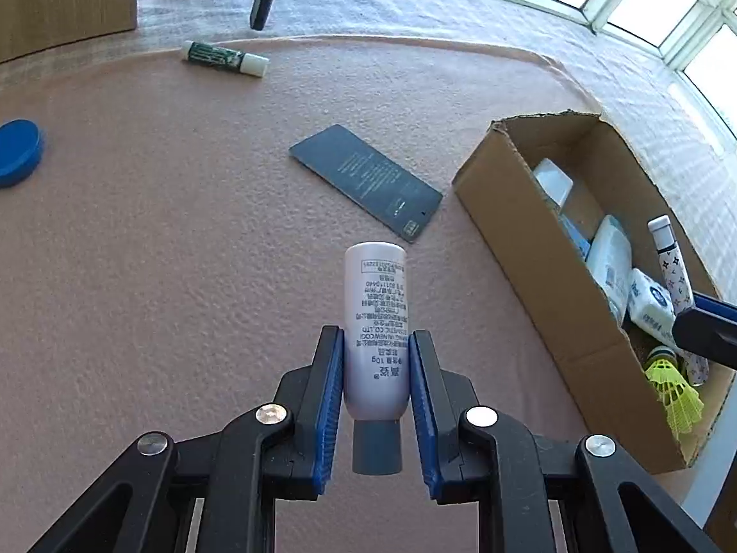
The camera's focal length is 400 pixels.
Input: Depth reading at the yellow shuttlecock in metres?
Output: 0.184
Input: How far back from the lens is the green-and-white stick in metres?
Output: 0.260
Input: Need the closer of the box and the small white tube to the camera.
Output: small white tube
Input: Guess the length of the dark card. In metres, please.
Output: 0.099
